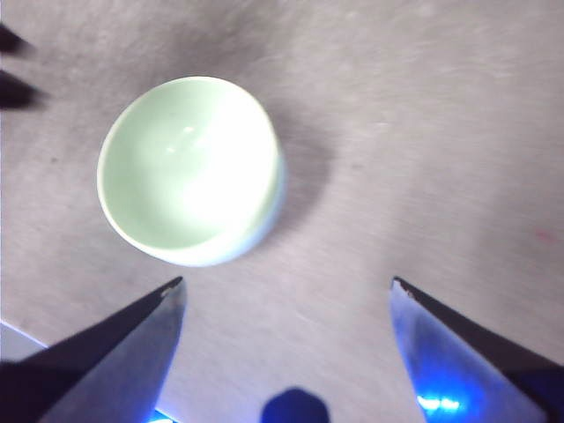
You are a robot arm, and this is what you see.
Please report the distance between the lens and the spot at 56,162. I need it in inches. Roughly 15.8 in
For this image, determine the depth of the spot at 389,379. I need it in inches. Roughly 12.2 in
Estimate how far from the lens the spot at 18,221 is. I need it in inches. Roughly 15.2 in
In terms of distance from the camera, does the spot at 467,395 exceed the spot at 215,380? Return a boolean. False
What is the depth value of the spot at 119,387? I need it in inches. Roughly 3.0 in
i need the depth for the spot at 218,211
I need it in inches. Roughly 14.0 in
